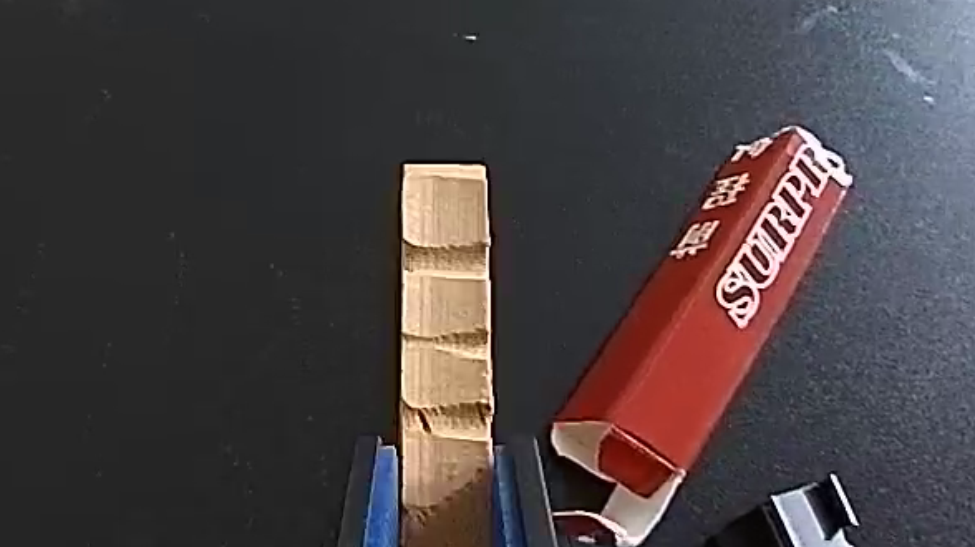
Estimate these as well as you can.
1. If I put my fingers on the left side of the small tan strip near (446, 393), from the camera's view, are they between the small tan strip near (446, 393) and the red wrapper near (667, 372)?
no
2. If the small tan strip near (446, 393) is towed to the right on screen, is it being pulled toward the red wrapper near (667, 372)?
yes
